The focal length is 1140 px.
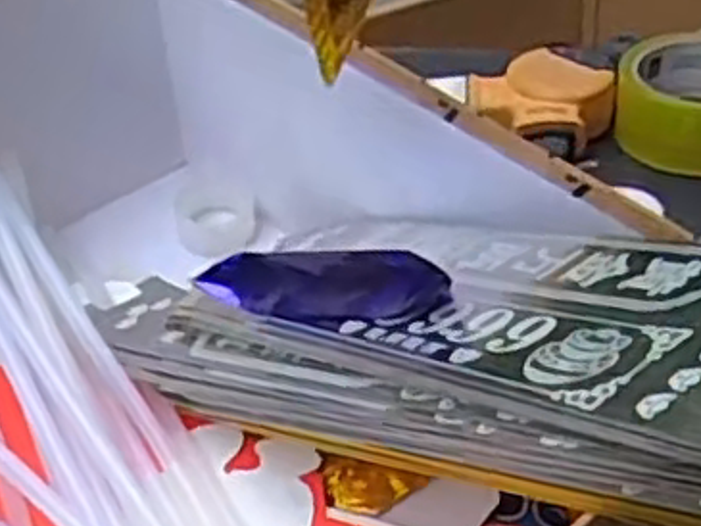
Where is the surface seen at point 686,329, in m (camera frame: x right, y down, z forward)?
(0.081, 0.016, 0.270)

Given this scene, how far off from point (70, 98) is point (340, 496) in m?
0.22

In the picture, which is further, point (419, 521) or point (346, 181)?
point (346, 181)

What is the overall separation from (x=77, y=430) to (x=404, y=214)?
14.4 centimetres

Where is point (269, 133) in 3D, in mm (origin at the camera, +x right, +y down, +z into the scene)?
(-33, -53, 487)

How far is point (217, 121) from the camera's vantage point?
0.50m

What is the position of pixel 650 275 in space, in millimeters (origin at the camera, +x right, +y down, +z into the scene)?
(82, 3, 308)

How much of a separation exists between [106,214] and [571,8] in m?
0.96

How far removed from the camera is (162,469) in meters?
0.39

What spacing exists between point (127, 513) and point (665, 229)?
0.19 meters

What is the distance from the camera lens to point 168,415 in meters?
0.40

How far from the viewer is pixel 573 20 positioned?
1.36 metres

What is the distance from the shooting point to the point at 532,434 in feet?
0.88

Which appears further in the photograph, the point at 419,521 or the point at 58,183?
the point at 58,183

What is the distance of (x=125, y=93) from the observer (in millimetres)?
506

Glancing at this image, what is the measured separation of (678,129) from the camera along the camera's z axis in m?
0.59

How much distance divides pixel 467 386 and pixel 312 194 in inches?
8.09

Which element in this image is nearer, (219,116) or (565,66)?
(219,116)

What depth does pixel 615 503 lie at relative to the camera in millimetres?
255

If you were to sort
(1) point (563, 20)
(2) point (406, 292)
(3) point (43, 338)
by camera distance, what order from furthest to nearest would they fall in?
(1) point (563, 20), (3) point (43, 338), (2) point (406, 292)

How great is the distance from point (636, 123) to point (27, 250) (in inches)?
12.55

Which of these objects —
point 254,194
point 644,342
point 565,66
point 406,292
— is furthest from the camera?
point 565,66

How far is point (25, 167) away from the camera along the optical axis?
0.51 meters
